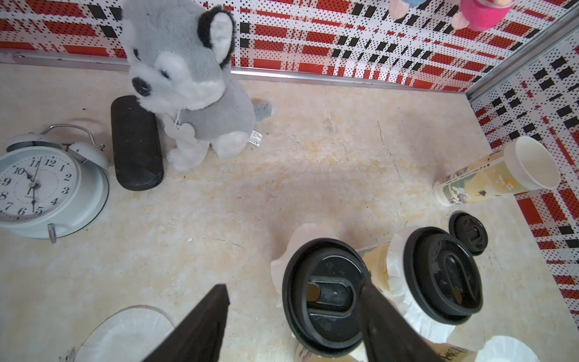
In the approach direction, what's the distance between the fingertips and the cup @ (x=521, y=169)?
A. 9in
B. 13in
A.
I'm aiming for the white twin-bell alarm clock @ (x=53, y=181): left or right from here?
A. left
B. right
A.
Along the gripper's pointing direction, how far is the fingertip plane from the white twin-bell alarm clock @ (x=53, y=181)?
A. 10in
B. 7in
B.
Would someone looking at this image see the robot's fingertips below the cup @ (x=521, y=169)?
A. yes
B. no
A.
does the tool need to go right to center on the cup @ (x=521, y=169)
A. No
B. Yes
B.
